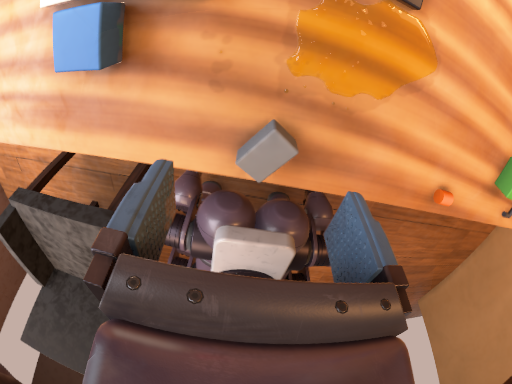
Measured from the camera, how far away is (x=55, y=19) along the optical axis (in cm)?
8.1

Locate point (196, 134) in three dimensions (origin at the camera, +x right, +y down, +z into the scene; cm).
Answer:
(-4.6, -4.4, 17.4)

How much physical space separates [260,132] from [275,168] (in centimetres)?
2.8

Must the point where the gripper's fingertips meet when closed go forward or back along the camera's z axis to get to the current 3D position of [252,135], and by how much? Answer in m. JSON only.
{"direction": "forward", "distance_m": 0.043}

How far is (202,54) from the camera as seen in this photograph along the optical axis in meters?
0.135

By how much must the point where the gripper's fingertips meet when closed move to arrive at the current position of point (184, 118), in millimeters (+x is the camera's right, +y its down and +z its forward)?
(-55, -61, 34)

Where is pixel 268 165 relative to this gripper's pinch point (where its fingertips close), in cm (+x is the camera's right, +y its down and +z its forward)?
(0.8, -2.5, 3.6)

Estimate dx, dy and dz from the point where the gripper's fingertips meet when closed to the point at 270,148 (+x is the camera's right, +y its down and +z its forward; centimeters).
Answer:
(0.9, -3.5, 2.7)

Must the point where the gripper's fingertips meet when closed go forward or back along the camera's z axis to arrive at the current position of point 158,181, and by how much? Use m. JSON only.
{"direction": "back", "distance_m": 0.032}

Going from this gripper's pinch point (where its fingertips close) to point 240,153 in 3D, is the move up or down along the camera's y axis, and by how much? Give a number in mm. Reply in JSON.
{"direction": "up", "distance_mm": 34}

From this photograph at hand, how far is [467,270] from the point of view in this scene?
1640mm

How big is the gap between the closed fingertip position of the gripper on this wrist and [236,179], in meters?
0.999

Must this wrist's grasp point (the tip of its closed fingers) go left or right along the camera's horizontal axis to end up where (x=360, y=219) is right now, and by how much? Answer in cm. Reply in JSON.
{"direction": "right", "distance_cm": 5.0}

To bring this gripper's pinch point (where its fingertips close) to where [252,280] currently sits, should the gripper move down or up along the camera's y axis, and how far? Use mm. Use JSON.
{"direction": "down", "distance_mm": 20}

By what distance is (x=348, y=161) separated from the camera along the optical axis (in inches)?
7.32

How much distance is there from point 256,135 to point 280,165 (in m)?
0.028

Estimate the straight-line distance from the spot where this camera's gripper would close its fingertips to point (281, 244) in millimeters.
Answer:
386

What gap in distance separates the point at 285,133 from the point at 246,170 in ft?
0.128

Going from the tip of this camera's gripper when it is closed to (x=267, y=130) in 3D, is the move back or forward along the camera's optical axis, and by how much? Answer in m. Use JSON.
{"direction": "forward", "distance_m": 0.026}

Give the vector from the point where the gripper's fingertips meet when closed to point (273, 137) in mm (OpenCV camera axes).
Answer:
(11, -42, 22)
